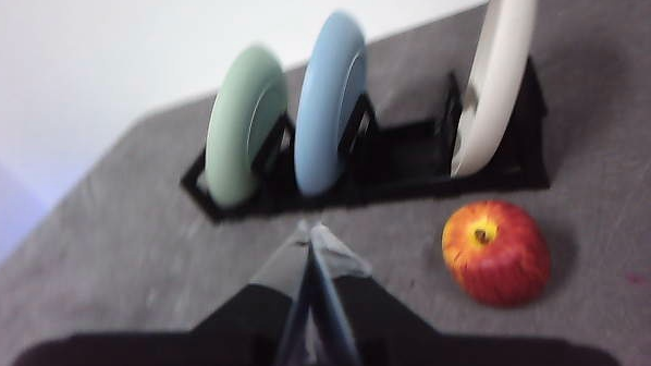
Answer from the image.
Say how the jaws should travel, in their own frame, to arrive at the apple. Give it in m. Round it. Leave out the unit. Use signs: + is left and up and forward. [-0.12, -0.11, 0.17]
